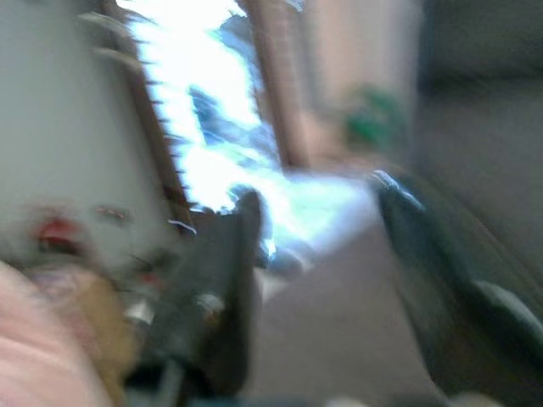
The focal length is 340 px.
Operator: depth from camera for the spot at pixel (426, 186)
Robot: 8.1 centimetres.
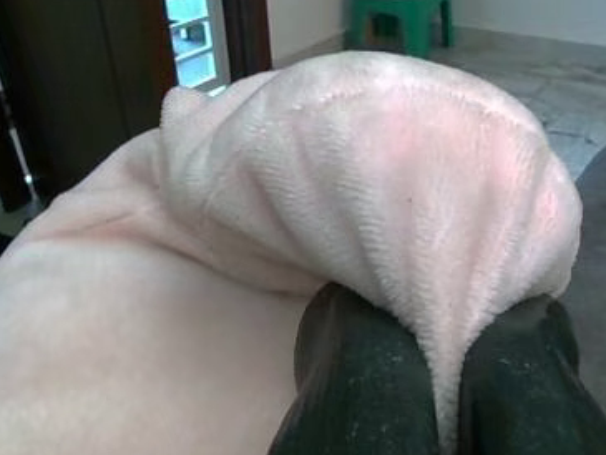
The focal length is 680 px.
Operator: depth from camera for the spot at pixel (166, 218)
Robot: 12.1 centimetres.
